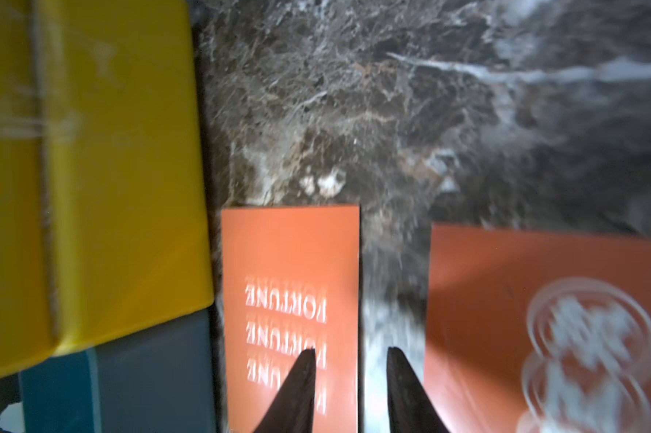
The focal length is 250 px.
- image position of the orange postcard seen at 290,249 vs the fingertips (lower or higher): higher
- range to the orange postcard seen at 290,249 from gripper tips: 6.6 cm
